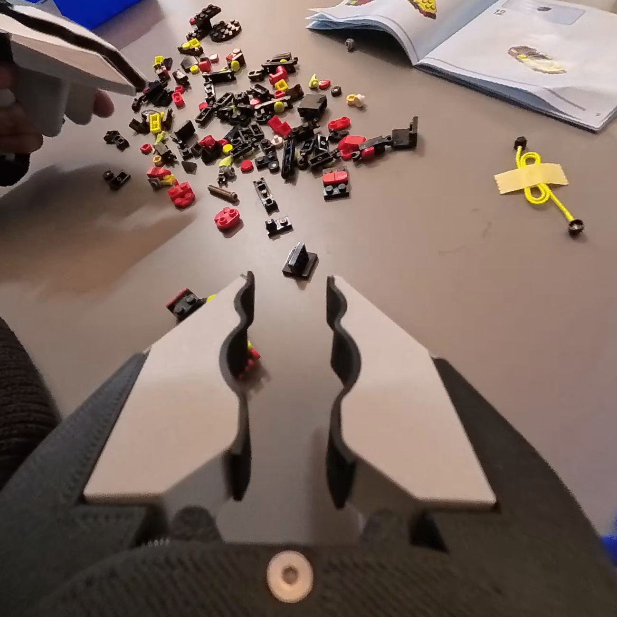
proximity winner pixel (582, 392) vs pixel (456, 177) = pixel (582, 392)
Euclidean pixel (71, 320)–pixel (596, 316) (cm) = 28.2
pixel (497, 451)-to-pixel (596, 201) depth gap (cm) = 13.5
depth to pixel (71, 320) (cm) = 23.3
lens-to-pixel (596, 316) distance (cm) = 17.8
